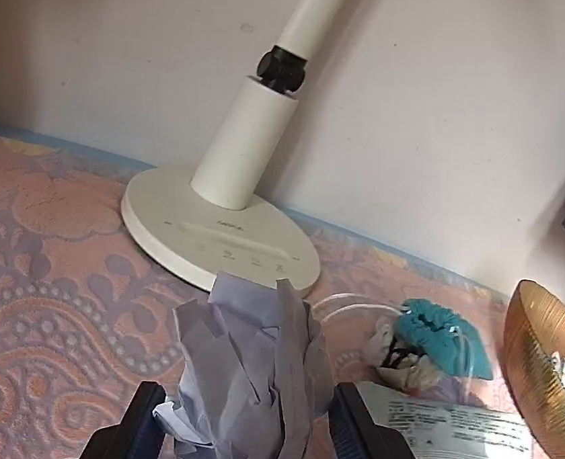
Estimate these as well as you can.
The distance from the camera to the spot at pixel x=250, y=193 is 34.0 centimetres.
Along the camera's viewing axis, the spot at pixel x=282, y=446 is 7.7 centimetres out.
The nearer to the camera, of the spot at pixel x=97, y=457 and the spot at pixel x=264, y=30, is the spot at pixel x=97, y=457.
